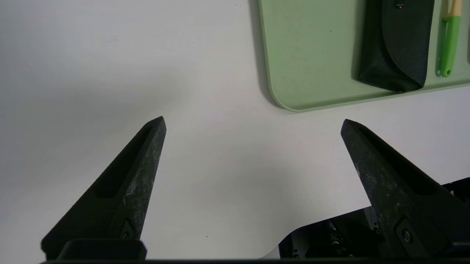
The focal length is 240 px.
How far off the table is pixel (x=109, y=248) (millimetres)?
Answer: It's 186 millimetres up.
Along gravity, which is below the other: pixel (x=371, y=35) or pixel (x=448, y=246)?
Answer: It's pixel (x=371, y=35).
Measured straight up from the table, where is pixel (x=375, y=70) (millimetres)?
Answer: It's 23 millimetres up.
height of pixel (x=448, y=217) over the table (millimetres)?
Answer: Its height is 199 millimetres.
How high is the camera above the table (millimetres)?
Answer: The camera is at 247 millimetres.
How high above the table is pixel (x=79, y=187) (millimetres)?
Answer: It's 0 millimetres up.
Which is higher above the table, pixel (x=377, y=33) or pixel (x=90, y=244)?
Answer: It's pixel (x=90, y=244).
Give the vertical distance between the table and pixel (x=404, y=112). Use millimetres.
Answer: Its height is 0 millimetres.
